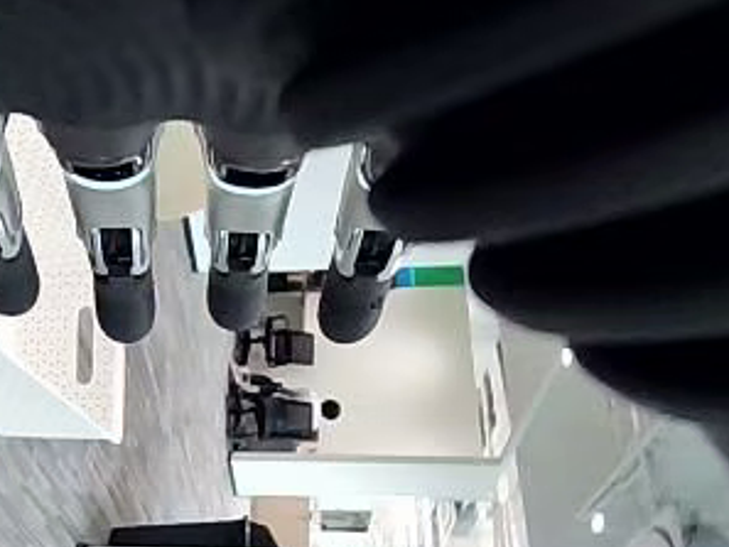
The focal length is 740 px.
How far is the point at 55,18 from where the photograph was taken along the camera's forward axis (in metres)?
0.083

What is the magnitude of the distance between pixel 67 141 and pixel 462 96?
0.074 meters

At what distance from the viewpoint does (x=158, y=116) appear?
4.05 inches

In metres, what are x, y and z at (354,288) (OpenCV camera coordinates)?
(-0.003, 0.004, 0.179)

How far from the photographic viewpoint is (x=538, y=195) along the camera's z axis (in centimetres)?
7.9

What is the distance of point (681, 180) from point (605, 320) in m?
0.021

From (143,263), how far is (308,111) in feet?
0.323

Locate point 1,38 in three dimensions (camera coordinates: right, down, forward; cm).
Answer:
(-4.2, -2.7, 8.6)

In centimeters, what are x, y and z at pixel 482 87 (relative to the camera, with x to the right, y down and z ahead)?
(1.0, -1.7, 7.4)

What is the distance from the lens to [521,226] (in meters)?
0.083

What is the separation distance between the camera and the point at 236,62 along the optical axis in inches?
3.38

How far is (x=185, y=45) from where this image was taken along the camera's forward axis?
86 mm

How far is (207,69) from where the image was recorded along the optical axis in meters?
0.090

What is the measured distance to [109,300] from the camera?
174 mm

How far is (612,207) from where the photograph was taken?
0.078 meters
